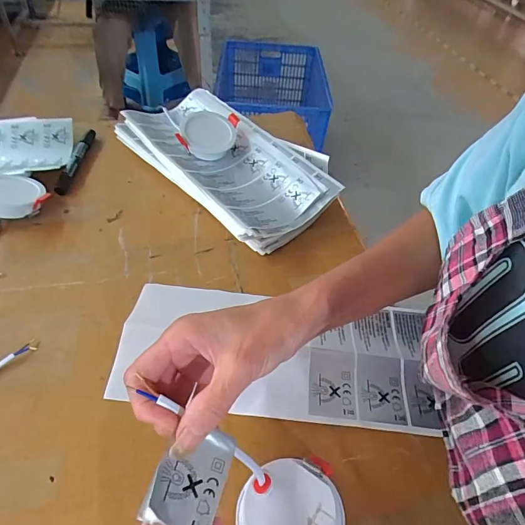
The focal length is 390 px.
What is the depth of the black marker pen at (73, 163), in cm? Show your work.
Edge pixels: (92, 129), (58, 195)
Actual size across the line of sight: about 10.1 cm
Apparent size = sqrt((92 - 58)^2 + (195 - 129)^2) = 74 px
Depth = focal length * actual size / apparent size = 390 * 10.1 / 74 = 53.2 cm
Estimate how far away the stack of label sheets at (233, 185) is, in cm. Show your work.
Edge pixels: (128, 110), (294, 238)
Actual size across the line of sight: about 28.1 cm
Apparent size = sqrt((294 - 128)^2 + (238 - 110)^2) = 210 px
Depth = focal length * actual size / apparent size = 390 * 28.1 / 210 = 52.2 cm
